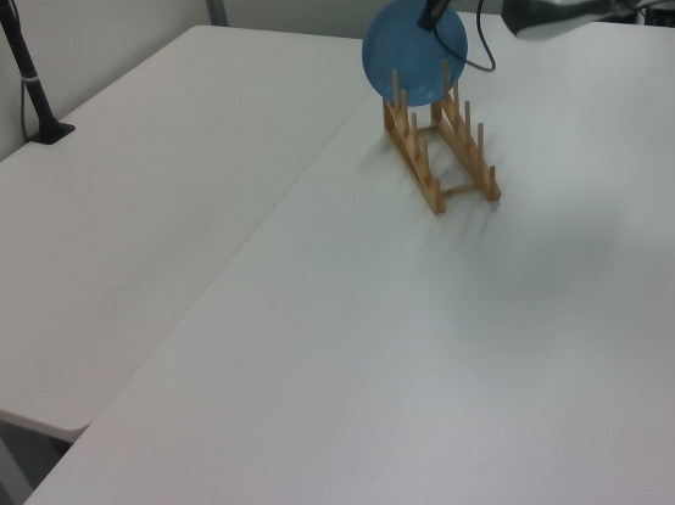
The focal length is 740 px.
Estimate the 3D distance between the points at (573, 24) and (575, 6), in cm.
3.1
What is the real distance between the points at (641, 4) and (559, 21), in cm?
10.3
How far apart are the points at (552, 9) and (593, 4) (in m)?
0.05
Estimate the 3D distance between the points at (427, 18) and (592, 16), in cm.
30.4
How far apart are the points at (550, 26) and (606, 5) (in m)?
0.08
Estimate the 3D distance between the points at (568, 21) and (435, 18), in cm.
26.0
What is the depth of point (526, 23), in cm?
99.7
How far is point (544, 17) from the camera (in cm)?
98.2
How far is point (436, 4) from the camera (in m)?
1.18
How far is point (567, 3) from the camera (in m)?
0.97
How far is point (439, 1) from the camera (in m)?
1.18
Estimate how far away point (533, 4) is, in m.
0.98
